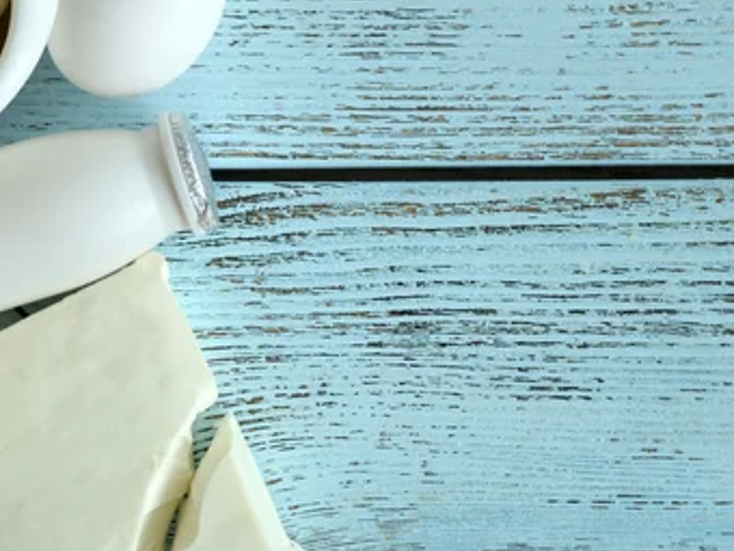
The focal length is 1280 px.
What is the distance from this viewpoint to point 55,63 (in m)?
0.43

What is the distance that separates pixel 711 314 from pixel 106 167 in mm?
219

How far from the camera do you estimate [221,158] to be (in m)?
0.46

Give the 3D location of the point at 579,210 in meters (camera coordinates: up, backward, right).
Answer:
(0.02, -0.46, 0.08)

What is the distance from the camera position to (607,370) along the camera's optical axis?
46cm

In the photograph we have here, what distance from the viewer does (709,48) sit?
17.8 inches

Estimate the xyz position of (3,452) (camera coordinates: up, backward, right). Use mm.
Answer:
(-60, -436, -123)

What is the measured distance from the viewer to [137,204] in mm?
406

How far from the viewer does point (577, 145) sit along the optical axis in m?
0.46

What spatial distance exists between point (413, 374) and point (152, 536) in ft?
0.35

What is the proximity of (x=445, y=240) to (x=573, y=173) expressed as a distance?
5 cm

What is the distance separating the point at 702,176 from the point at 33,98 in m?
0.24

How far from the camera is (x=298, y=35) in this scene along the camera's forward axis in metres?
0.45

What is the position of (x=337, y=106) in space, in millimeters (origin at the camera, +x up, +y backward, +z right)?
(60, -456, -10)

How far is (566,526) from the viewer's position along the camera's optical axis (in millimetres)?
469

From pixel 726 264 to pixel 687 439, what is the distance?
0.22 feet

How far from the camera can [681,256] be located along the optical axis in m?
0.46

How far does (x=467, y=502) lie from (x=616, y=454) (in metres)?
0.06
